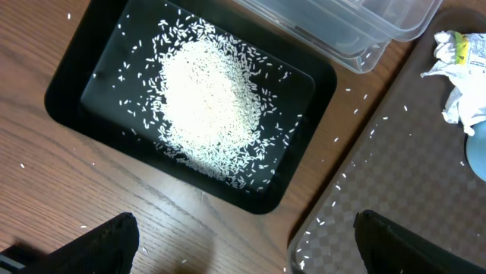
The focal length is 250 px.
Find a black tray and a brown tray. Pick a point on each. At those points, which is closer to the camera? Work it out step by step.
Black tray: pixel (81, 99), depth ~ 28.7 cm
Brown tray: pixel (405, 177), depth ~ 32.1 cm
Comparison: 28.7 < 32.1
Closer: black tray
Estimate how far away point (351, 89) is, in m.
0.314
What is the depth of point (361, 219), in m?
0.088
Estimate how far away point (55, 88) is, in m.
0.256
